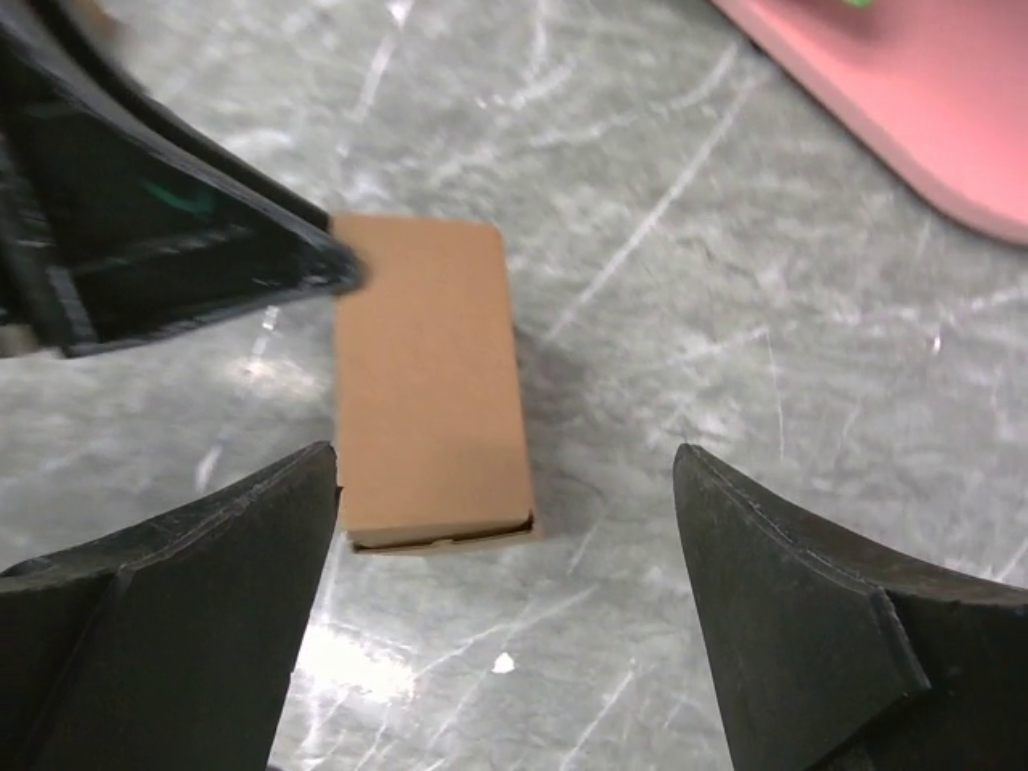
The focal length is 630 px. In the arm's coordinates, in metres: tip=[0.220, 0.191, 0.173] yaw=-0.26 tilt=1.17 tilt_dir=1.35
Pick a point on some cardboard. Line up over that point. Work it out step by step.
Cardboard: pixel (429, 440)
Spot straight below the gripper: (529, 491)
Error right in the image ~ -0.031 m
Error up in the image ~ 0.015 m
Image right, in the arm's axes = (cos(yaw), sin(yaw)) = (cos(-0.26), sin(-0.26)) = (0.966, -0.257)
Image up, in the arm's axes = (-sin(yaw), cos(yaw)) = (0.257, 0.966)
Move = error right * image right + error up * image up = -0.031 * (0.966, -0.257) + 0.015 * (0.257, 0.966) = (-0.026, 0.022) m
Goal = tip + move = (0.220, 0.191) + (-0.026, 0.022) = (0.194, 0.213) m
Distance to move = sqrt((-0.026)**2 + 0.022**2) = 0.034 m
Lined up to begin with (within 0.02 m)? 0.034 >= 0.02, so no
